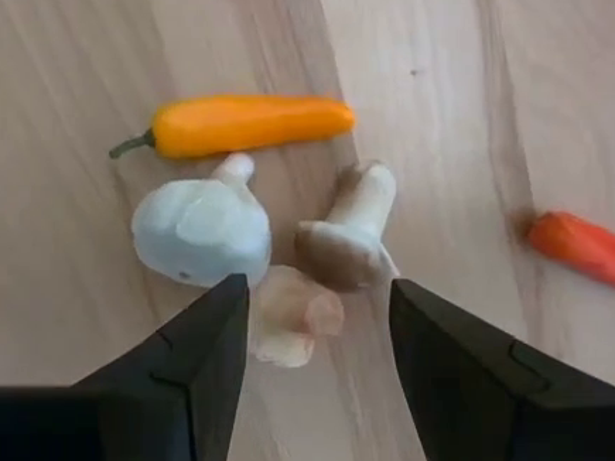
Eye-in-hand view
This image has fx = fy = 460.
If this photo were printed on thin paper, held up to a light and viewed from the back, on which side would the white garlic bulb be: right or left?
(1) left
(2) right
(2) right
Shifting the red carrot which way, right or left in the camera view, would widen the horizontal gap between it and the brown mushroom?
(1) left
(2) right
(2) right
If the picture were gradually cropped from its left side, which of the red carrot or the white garlic bulb would survive longer?
(1) the red carrot
(2) the white garlic bulb
(1) the red carrot
Does moving the brown mushroom a short way to the left in the image take it farther from the orange pepper located at <238, 123>?
(1) yes
(2) no
(2) no
